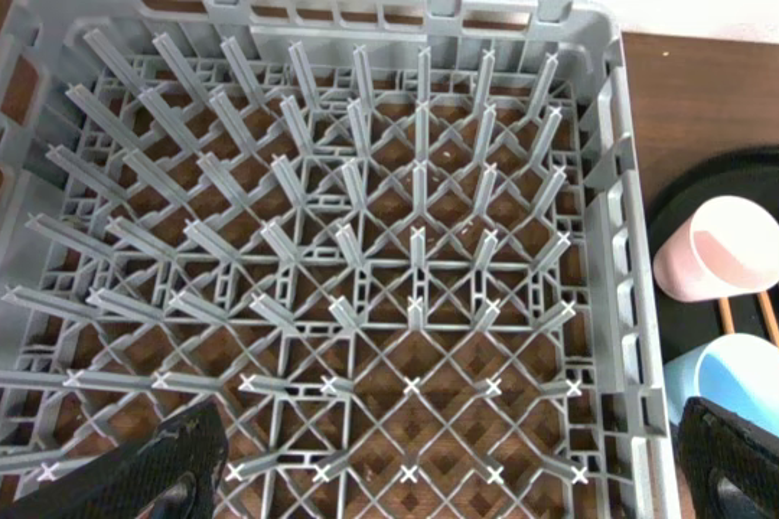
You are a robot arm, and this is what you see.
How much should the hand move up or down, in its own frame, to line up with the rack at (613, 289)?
10.9 centimeters down
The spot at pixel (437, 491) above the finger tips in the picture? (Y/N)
N
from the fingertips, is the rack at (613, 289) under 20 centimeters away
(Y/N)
N
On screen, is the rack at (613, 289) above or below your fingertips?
above
